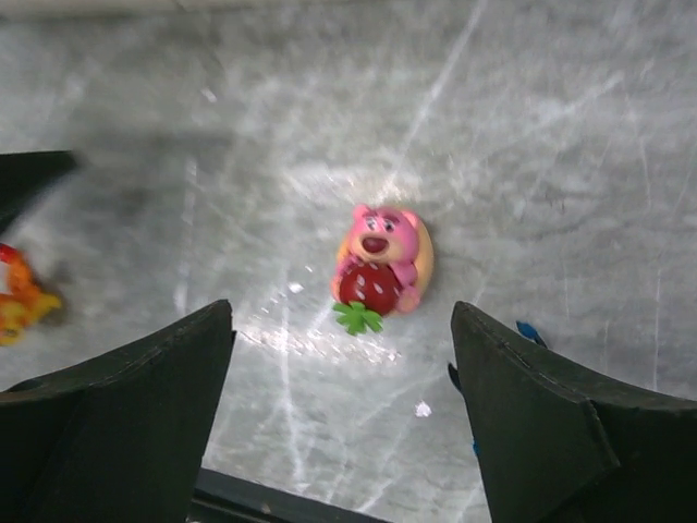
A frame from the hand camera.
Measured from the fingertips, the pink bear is 3 inches away.
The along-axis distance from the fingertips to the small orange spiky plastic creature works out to 3 inches.
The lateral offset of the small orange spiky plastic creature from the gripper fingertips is 9 inches to the left.
